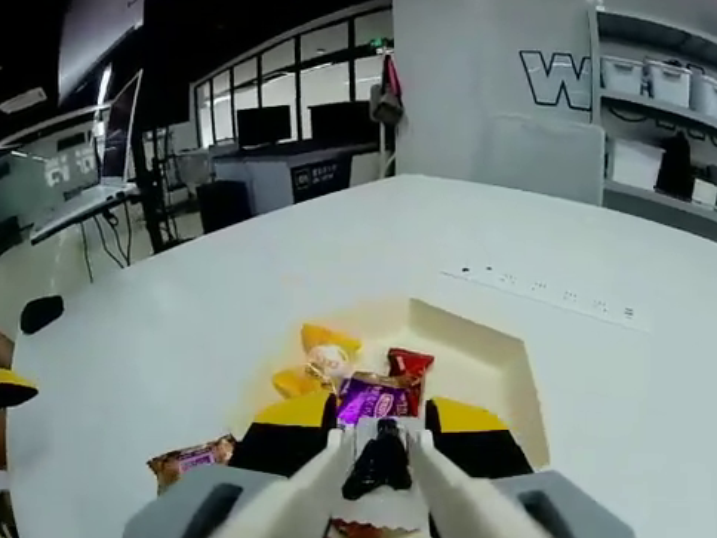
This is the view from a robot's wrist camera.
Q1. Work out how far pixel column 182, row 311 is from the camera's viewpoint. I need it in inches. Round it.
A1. around 14 in

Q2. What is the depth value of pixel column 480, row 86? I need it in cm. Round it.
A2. around 203 cm

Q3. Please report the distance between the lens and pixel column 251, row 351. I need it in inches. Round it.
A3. around 11 in

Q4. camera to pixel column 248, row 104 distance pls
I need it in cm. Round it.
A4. around 437 cm

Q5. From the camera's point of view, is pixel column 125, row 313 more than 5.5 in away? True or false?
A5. true

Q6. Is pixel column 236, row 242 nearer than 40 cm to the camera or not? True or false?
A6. false

